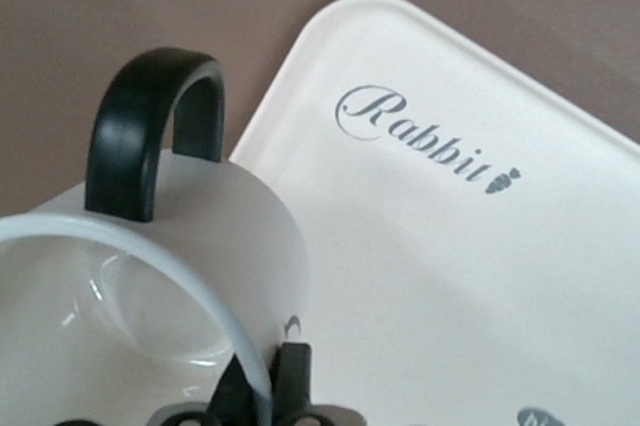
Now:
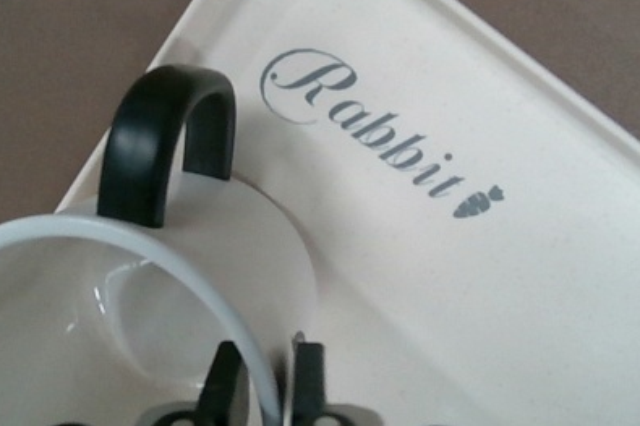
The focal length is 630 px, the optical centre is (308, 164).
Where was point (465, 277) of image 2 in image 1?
[497, 235]
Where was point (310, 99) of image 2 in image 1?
[373, 121]
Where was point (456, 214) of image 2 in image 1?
[487, 191]
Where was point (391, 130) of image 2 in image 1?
[435, 137]
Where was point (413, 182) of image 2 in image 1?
[454, 172]
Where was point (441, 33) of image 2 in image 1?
[465, 65]
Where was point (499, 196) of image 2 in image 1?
[517, 175]
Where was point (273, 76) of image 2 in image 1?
[344, 108]
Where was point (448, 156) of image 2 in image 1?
[478, 151]
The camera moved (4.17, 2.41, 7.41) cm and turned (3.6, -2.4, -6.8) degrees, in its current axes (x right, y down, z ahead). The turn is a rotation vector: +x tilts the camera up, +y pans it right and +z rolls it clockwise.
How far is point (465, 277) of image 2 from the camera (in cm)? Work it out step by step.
In image 1: (497, 235)
Lens distortion: small
Without the rotation = (497, 235) rotated by (-3.6, 2.4, 6.8) degrees = (516, 301)
Parallax in x = 516 - 465 = 51 px
Pixels from centre = 516 - 308 = 208 px
Depth = (focal length * move right - pixels from centre * move ahead) / parallax = (630 * 4.17 - 208 * 7.41) / 51 = (2627.1 - 1541.28) / 51 = 1085.82 / 51 = 21.3 cm
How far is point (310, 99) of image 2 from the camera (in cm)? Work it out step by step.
In image 1: (373, 121)
Lens distortion: small
Without the rotation = (373, 121) rotated by (-3.6, 2.4, 6.8) degrees = (402, 170)
Parallax in x = 402 - 310 = 92 px
Pixels from centre = 402 - 308 = 94 px
Depth = (focal length * move right - pixels from centre * move ahead) / parallax = (630 * 4.17 - 94 * 7.41) / 92 = (2627.1 - 696.54) / 92 = 1930.56 / 92 = 21.0 cm
